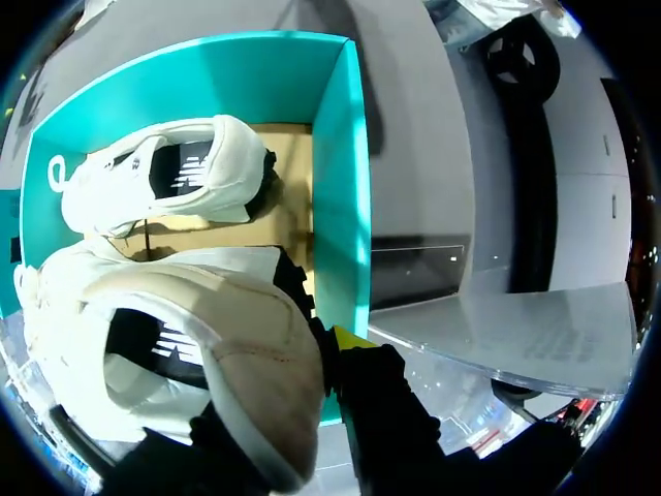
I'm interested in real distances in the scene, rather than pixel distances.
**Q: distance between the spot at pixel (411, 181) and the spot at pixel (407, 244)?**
8.9 cm.

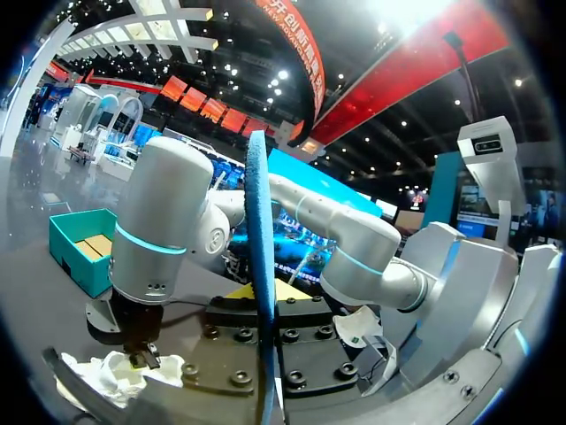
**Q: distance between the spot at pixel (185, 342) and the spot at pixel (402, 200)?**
870.4 cm.

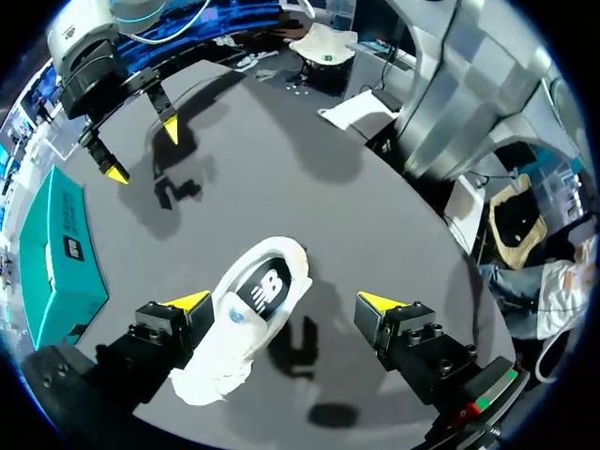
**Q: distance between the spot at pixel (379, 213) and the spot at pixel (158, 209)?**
40.9 cm.

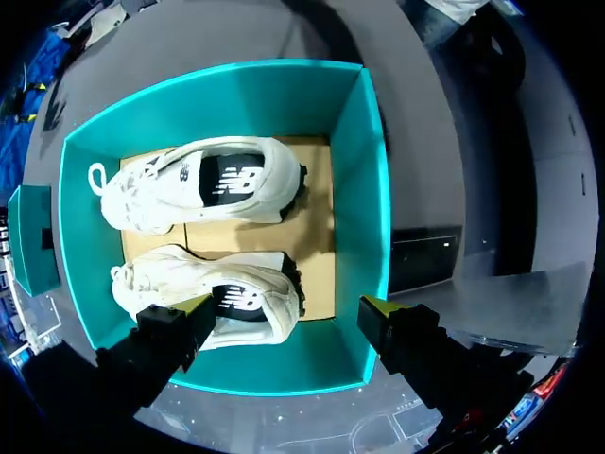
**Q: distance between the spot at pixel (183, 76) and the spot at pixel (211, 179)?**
12.1 cm.

